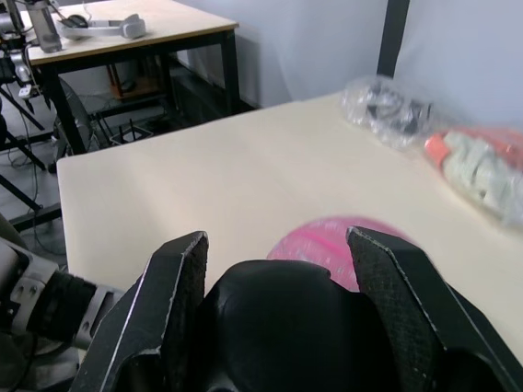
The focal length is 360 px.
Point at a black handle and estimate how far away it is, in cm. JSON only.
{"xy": [288, 345], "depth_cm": 6.5}
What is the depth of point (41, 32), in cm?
134.7
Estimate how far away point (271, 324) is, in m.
0.069
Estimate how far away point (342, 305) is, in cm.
7.5
